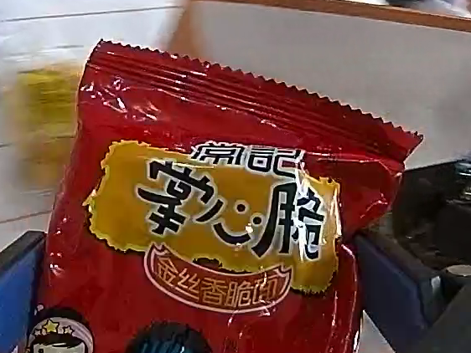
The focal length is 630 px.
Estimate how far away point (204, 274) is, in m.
0.128
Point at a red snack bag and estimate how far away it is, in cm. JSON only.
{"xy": [202, 273], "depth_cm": 12.8}
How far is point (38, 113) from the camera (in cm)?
35.1
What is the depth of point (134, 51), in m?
0.155
